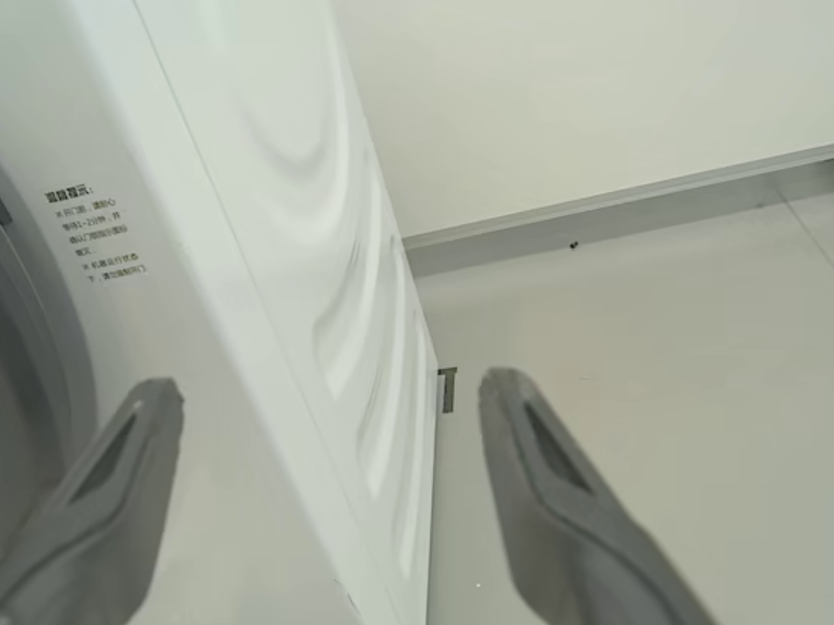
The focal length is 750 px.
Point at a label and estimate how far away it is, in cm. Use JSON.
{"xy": [87, 214], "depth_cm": 31.8}
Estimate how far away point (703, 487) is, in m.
0.661
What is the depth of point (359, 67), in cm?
88.2
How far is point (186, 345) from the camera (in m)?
0.350
